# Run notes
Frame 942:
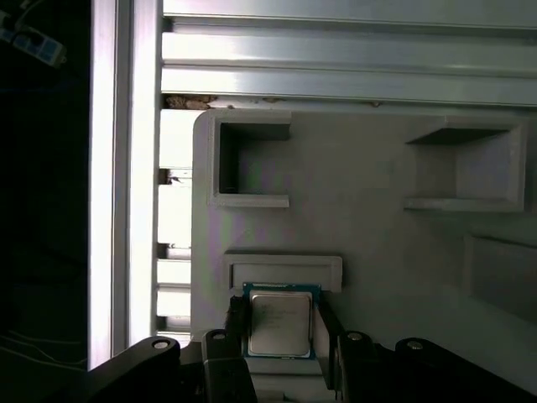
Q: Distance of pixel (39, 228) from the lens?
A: 1015 mm
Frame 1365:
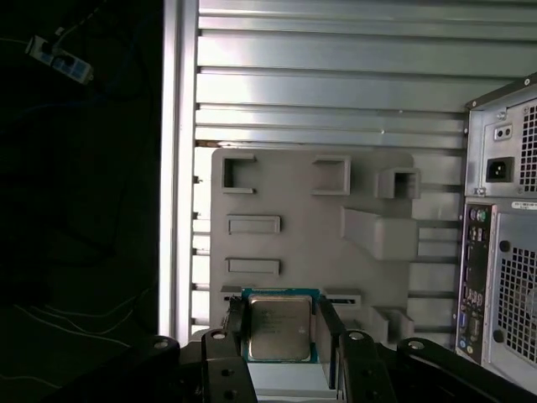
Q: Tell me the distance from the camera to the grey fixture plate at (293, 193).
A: 357 mm
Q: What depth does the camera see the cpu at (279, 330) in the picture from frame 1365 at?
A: 157 mm
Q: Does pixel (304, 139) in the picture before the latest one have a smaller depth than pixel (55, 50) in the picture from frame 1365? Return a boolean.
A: True
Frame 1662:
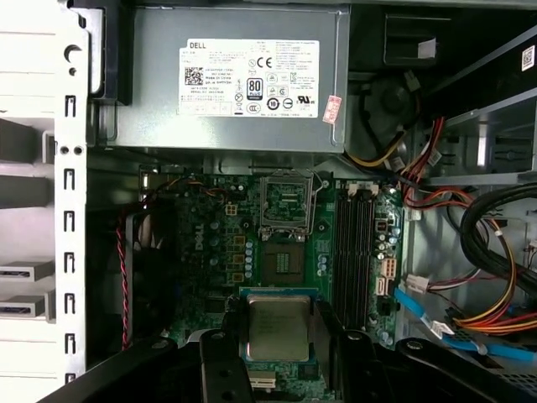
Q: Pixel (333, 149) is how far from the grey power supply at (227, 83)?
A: 69 mm
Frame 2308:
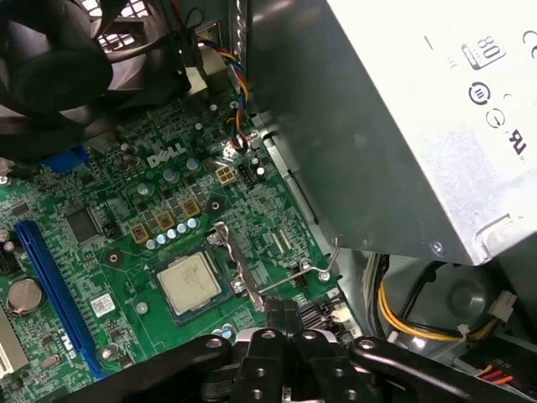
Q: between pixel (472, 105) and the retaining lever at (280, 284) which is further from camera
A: The retaining lever at (280, 284)
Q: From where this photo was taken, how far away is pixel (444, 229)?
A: 94 mm
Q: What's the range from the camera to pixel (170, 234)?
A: 214 mm
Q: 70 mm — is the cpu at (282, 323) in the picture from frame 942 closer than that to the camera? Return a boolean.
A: False
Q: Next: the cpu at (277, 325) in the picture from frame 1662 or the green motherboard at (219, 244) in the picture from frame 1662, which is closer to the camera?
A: The cpu
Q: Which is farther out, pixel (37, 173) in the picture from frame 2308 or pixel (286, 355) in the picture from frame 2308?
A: Pixel (37, 173) in the picture from frame 2308
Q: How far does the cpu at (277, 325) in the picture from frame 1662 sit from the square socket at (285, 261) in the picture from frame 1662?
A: 173 mm
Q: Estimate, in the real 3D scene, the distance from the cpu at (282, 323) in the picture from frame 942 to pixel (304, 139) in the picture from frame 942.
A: 90 mm
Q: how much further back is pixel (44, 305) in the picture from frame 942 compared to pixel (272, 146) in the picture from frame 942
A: 863 mm
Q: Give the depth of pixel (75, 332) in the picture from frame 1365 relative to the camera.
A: 1238 mm
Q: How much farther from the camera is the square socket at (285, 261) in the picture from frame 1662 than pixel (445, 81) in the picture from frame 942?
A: 158 mm
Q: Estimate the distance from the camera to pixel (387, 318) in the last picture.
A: 197 mm
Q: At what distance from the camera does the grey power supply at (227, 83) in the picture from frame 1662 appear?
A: 185 mm
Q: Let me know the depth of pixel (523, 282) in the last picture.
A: 217 mm
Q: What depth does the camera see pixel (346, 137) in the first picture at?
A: 168 mm
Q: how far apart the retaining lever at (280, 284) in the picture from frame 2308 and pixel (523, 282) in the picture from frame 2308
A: 161 mm
